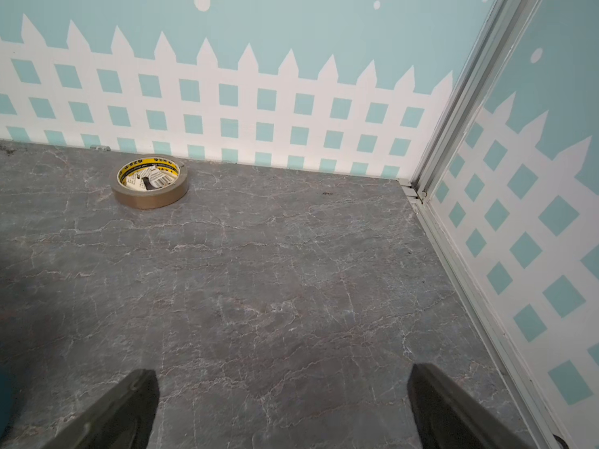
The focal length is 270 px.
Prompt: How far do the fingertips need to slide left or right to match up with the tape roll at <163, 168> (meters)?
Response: left by 0.183 meters

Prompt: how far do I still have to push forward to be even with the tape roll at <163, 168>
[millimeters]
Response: 342 millimeters

